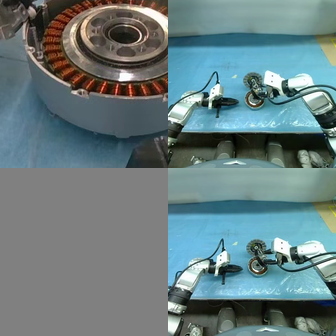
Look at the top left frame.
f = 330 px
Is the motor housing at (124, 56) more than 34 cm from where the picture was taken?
no
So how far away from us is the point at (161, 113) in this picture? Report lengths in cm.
13.4 cm
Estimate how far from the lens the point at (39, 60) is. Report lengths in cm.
14.9 cm
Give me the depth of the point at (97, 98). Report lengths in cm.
12.7 cm
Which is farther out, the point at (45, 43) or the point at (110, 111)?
the point at (45, 43)
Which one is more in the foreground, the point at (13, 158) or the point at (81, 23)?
the point at (13, 158)
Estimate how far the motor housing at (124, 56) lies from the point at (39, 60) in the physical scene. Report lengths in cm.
3.8 cm
